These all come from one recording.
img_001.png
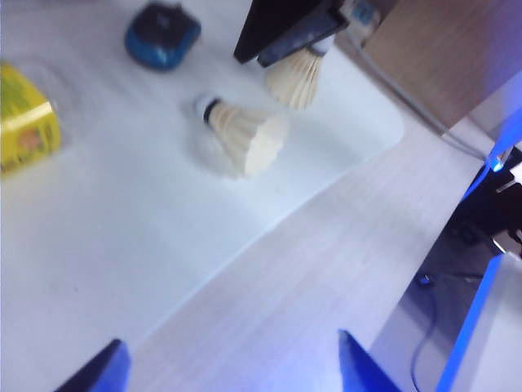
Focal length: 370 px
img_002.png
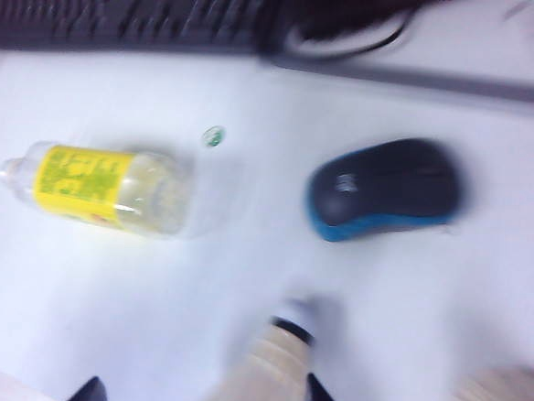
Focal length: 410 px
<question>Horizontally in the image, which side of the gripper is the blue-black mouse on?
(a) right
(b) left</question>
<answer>a</answer>
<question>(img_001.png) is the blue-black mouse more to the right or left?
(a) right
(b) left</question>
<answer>b</answer>
